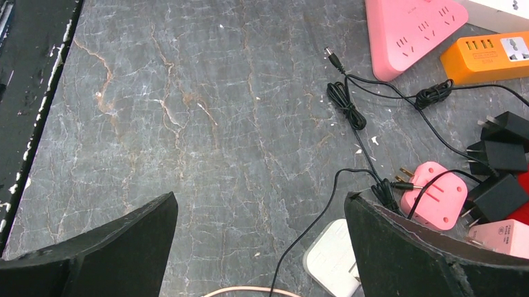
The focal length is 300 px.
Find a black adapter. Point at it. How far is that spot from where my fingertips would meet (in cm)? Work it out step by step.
Where the fingertips would meet: pixel (260, 199), depth ≈ 15.0 cm
Black adapter: pixel (501, 154), depth ≈ 32.5 cm
Forward = object depth − fingertip depth = 32.5 − 15.0 = 17.5 cm
Right of the fingertips ≈ 26.4 cm
Down from the fingertips ≈ -2.9 cm
Distance = √(forward² + right² + down²) = √(17.5² + 26.4² + (-2.9)²) = 31.8 cm
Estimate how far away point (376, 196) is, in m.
0.307
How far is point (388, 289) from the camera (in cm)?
9.9
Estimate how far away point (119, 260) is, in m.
0.090
